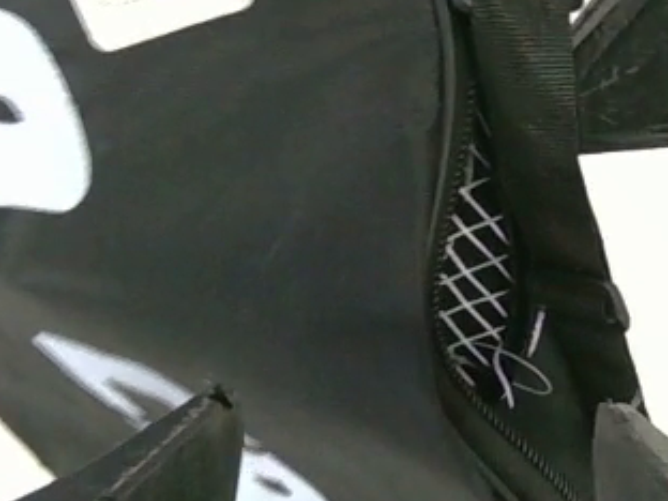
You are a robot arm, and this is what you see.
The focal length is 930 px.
distance from the surface at (465,178) to the surface at (591,63) - 3.2 centimetres
Euclidean the surface at (497,165)–the surface at (636,46) - 3.3 centimetres
nearer of the surface at (649,362) and the surface at (497,165) - the surface at (497,165)
